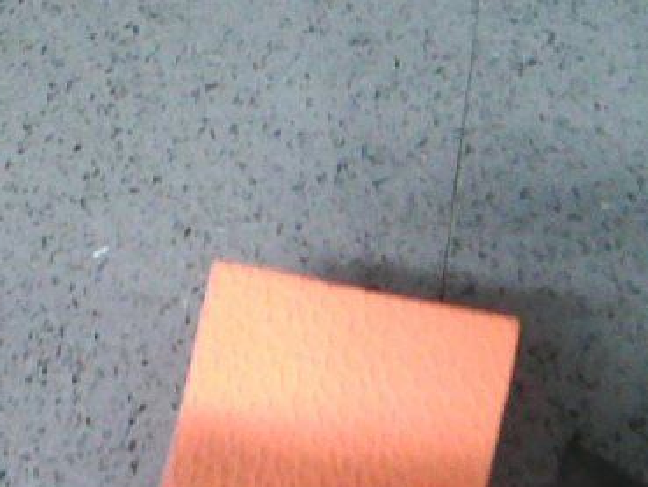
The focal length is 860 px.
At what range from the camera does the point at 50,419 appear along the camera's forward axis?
22.7 centimetres

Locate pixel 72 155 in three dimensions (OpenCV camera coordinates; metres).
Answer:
(-0.073, -0.026, 0.248)

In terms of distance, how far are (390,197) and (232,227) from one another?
4.4cm

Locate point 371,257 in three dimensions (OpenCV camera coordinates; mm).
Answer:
(13, 4, 234)

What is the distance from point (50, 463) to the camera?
0.224 m

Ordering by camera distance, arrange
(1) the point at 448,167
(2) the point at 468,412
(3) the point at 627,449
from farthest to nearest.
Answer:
(1) the point at 448,167
(3) the point at 627,449
(2) the point at 468,412

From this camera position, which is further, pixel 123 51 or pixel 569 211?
pixel 123 51

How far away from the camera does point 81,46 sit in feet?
0.847

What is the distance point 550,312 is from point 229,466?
0.103 m

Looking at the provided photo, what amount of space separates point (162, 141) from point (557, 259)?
11.3 cm

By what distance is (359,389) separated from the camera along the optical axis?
0.536 feet

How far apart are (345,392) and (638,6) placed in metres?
0.149

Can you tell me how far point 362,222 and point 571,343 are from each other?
62mm

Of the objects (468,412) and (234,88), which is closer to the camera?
(468,412)

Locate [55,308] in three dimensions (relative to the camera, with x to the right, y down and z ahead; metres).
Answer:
(-0.075, 0.018, 0.236)

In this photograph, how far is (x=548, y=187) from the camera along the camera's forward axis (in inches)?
9.28

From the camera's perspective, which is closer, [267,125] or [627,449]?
[627,449]

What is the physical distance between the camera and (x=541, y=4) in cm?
25.1

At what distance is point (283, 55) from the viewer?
0.828ft

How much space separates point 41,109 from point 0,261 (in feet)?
0.154

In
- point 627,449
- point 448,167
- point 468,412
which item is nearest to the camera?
point 468,412

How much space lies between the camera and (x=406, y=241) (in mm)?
234

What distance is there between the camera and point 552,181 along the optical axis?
23.6 centimetres
